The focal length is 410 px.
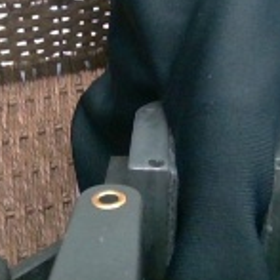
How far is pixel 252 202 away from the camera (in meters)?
0.079

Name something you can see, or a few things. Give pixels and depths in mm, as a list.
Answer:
- black garment (233,25): 88 mm

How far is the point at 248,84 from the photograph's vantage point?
8.5 cm

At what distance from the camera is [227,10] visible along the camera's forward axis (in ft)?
0.295

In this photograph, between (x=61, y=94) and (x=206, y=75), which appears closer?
(x=206, y=75)

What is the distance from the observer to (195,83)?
0.090m

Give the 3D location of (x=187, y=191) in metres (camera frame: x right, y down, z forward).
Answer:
(0.010, 0.010, 0.083)

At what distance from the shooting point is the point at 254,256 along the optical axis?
7.6 centimetres

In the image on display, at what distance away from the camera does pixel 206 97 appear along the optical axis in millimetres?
85

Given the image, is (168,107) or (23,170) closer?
(168,107)

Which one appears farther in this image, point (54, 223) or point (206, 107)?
point (54, 223)

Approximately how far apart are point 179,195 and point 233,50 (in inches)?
1.29

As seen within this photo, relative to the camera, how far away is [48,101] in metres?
0.297

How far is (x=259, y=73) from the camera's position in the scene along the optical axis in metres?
0.086

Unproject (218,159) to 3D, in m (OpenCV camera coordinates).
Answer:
(0.015, 0.004, 0.081)

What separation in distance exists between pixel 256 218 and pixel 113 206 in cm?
2.9

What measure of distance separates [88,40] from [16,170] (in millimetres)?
106

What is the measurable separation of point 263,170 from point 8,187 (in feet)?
0.687
